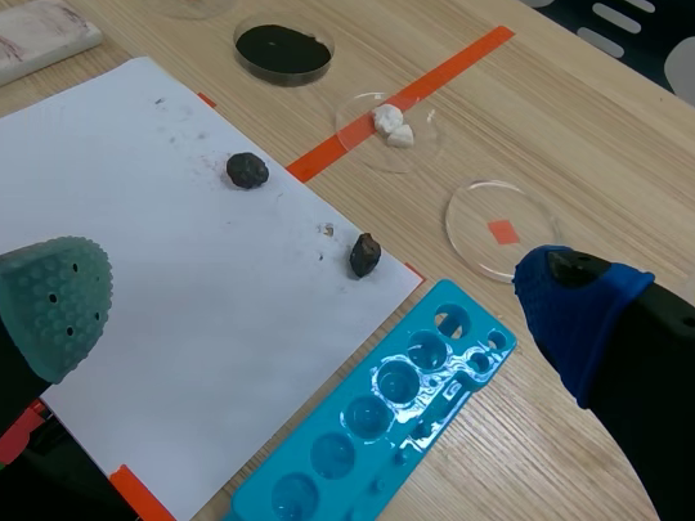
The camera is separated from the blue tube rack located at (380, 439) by 21.9 centimeters.
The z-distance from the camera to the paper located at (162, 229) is 33.8 centimeters.
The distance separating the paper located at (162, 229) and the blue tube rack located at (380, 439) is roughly 20.7 centimeters.
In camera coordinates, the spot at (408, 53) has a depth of 48.1 centimeters.
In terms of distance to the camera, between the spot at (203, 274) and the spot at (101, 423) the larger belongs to the spot at (203, 274).
